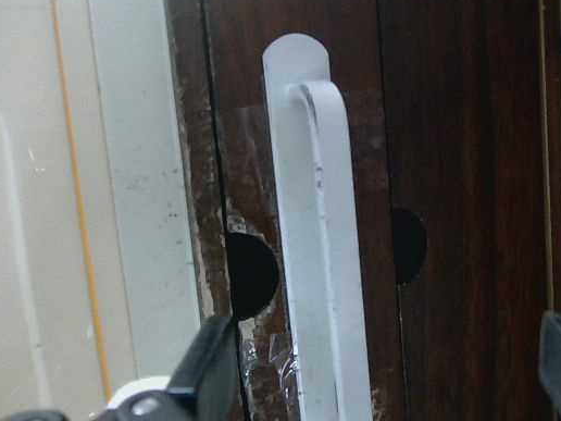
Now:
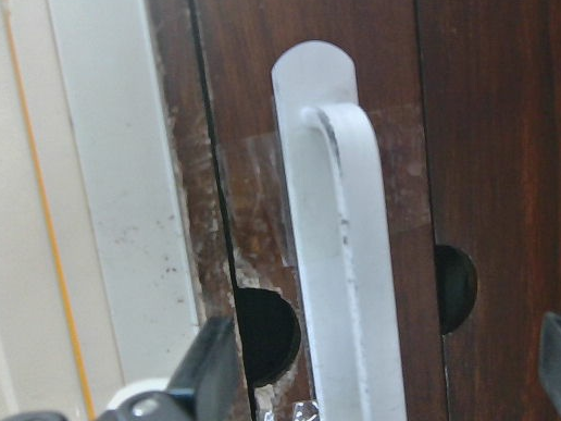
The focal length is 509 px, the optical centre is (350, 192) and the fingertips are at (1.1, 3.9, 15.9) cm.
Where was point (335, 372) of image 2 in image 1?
[307, 308]
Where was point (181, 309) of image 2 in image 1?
[179, 249]
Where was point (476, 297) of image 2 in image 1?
[426, 254]
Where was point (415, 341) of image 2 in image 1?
[375, 288]
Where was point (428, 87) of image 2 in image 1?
[388, 77]
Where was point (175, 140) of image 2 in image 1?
[183, 106]
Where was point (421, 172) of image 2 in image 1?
[381, 145]
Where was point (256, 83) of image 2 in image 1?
[249, 64]
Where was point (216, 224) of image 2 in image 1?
[213, 176]
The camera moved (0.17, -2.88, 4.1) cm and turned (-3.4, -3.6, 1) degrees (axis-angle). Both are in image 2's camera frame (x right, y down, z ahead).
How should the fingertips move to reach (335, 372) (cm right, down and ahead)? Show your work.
In image 1: (307, 308)
Lens distortion: small
Without the rotation = (307, 308) rotated by (3.4, 3.6, -1) degrees = (341, 277)
Parallax in y = 277 - 372 = -95 px
Pixels from centre = 277 - 192 = 85 px
Depth = (focal length * move down - pixels from centre * move ahead) / parallax = (509 * (-2.88) - 85 * 4.1) / (-95) = (-1465.92 - 348.5) / (-95) = -1814.42 / (-95) = 19.1 cm
Right of the camera = (x - centre x) * depth / focal length = (335 - 350) * 19.1 / 509 = -0.6 cm
Down from the camera = (y - centre y) * depth / focal length = (372 - 192) * 19.1 / 509 = 6.8 cm
Offset = (right, down, depth) - fingertips = (-0.6, 6.8, 19.1) - (1.1, 3.9, 15.9) = (-1.7, 2.9, 3.2) cm
Between the fingers? no
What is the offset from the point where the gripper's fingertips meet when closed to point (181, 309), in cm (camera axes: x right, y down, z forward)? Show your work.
In image 1: (179, 249)
Lens distortion: small
Without the rotation = (179, 249) rotated by (3.4, 3.6, -1) degrees = (215, 220)
Parallax in y = 220 - 309 = -89 px
Pixels from centre = 220 - 192 = 28 px
Depth = (focal length * move down - pixels from centre * move ahead) / parallax = (509 * (-2.88) - 28 * 4.1) / (-89) = (-1465.92 - 114.8) / (-89) = -1580.72 / (-89) = 17.8 cm
Right of the camera = (x - centre x) * depth / focal length = (181 - 350) * 17.8 / 509 = -5.9 cm
Down from the camera = (y - centre y) * depth / focal length = (309 - 192) * 17.8 / 509 = 4.1 cm
Offset = (right, down, depth) - fingertips = (-5.9, 4.1, 17.8) - (1.1, 3.9, 15.9) = (-7.0, 0.2, 1.9) cm
Between the fingers? no
